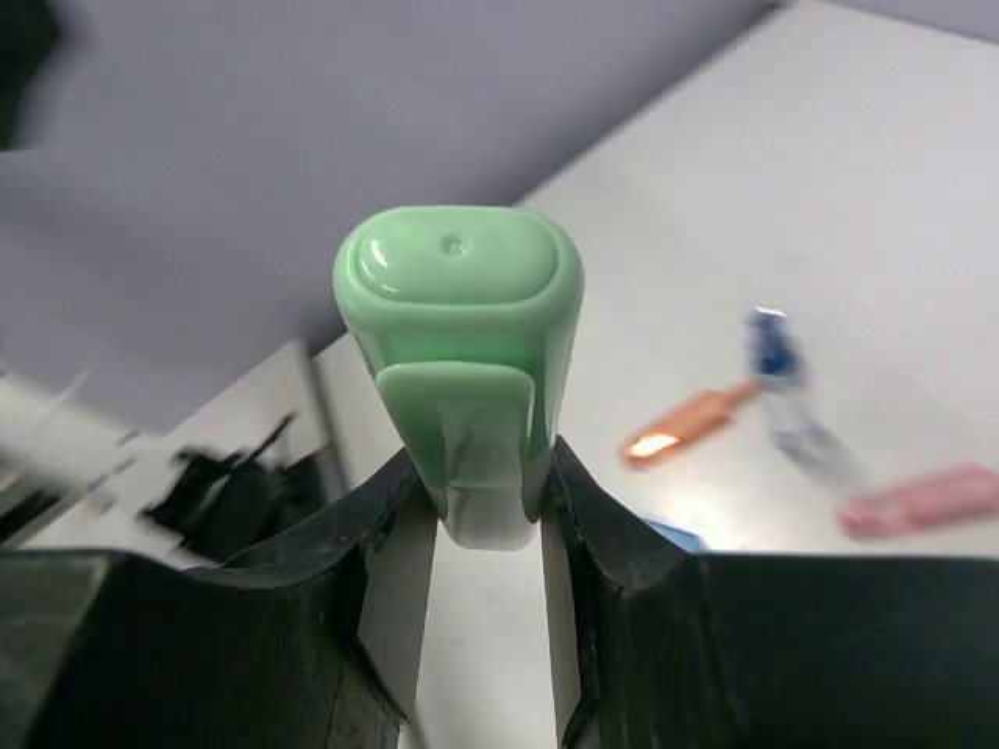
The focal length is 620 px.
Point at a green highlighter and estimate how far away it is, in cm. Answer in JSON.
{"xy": [459, 297], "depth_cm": 5.7}
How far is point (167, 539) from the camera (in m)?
0.440
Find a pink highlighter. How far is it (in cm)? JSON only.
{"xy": [962, 492], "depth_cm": 34.6}
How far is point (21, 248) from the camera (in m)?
0.573
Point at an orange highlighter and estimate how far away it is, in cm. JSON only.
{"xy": [706, 412], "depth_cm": 44.7}
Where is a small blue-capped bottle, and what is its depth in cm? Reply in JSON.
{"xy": [778, 367], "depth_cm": 35.9}
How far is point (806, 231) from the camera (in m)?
0.505
